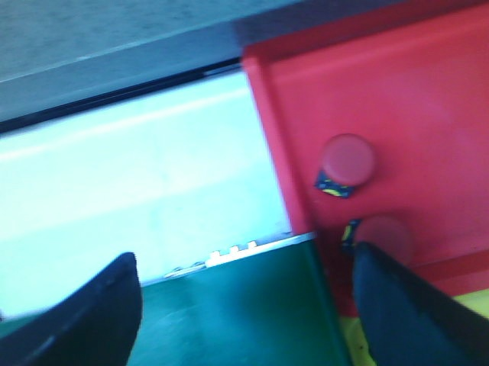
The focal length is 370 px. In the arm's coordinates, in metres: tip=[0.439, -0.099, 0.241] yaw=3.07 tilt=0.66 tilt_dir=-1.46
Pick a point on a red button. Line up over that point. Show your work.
Red button: at (348, 158)
Going straight down, the gripper lands at: (278, 280)
Error right in the picture ≈ 0.054 m
Error up in the picture ≈ 0.079 m
Picture right, in the arm's axes = (cos(yaw), sin(yaw)) = (cos(3.07), sin(3.07)) = (-0.997, 0.072)
Picture up, in the arm's axes = (-sin(yaw), cos(yaw)) = (-0.072, -0.997)
Move = error right × picture right + error up × picture up = 0.054 × (-0.997, 0.072) + 0.079 × (-0.072, -0.997) = (-0.060, -0.075) m
Goal = tip + move = (0.439, -0.099) + (-0.060, -0.075) = (0.379, -0.174) m
Length of the move = √((-0.060)² + (-0.075)²) = 0.096 m
Lined up already (within 0.02 m)? 0.096 ≥ 0.02, so no
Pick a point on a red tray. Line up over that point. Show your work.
Red tray: at (406, 87)
Going straight down, the gripper lands at: (278, 280)
Error right in the picture ≈ 0.122 m
Error up in the picture ≈ 0.164 m
Picture right, in the arm's axes = (cos(yaw), sin(yaw)) = (cos(3.07), sin(3.07)) = (-0.997, 0.072)
Picture up, in the arm's axes = (-sin(yaw), cos(yaw)) = (-0.072, -0.997)
Move = error right × picture right + error up × picture up = 0.122 × (-0.997, 0.072) + 0.164 × (-0.072, -0.997) = (-0.133, -0.155) m
Goal = tip + move = (0.439, -0.099) + (-0.133, -0.155) = (0.306, -0.254) m
Length of the move = √((-0.133)² + (-0.155)²) = 0.204 m
Lined up already (within 0.02 m)? 0.204 ≥ 0.02, so no
